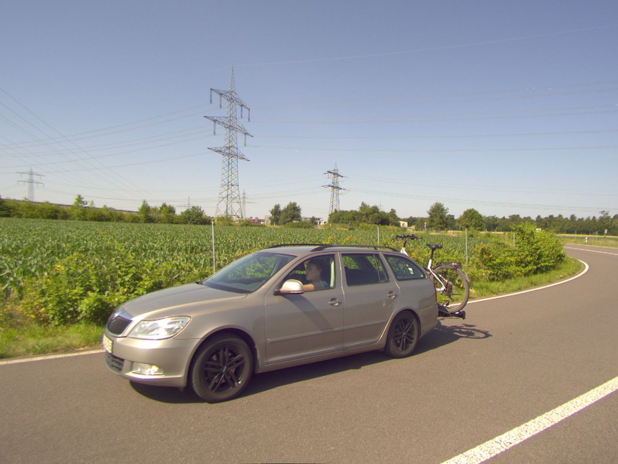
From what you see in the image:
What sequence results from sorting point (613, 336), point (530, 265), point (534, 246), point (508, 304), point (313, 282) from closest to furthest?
1. point (313, 282)
2. point (613, 336)
3. point (508, 304)
4. point (530, 265)
5. point (534, 246)

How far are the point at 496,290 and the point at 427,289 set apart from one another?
315 inches

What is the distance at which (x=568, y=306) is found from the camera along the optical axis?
9.06m

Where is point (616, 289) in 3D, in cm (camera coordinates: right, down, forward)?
(985, 175, 1277)

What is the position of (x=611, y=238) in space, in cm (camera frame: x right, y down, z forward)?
(3877, 82, 5109)

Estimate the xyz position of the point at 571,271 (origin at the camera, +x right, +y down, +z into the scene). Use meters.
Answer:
(12.63, 1.84, 19.09)

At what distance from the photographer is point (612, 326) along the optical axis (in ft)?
23.6

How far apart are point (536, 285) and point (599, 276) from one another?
5.54 m

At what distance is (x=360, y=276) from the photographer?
5.15 m

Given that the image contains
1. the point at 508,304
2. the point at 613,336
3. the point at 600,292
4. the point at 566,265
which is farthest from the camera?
the point at 566,265

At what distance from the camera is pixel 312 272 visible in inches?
237

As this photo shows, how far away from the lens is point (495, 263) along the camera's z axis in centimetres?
1499

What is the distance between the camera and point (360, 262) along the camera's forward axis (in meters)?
5.34

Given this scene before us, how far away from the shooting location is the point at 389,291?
495 cm

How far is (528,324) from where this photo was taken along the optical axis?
704 cm

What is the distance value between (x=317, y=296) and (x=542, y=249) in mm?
18310

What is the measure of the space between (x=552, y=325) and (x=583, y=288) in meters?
7.25

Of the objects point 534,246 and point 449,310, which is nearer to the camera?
point 449,310

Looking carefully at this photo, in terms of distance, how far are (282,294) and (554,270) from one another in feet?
63.5

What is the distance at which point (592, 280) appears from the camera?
15.1m

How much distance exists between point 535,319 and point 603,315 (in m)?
1.85

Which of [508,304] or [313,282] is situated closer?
[313,282]

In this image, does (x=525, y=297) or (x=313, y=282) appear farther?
(x=525, y=297)
